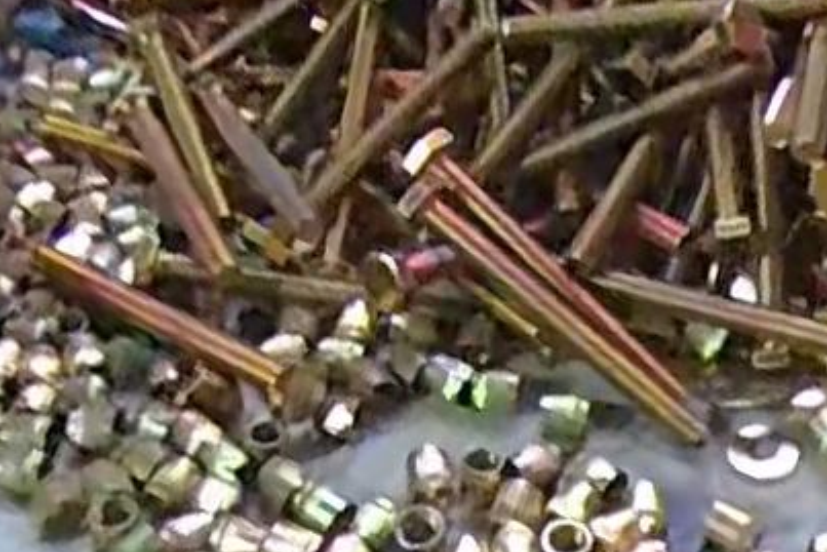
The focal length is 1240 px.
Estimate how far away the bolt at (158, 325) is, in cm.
35.4
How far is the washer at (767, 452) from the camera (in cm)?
33.6
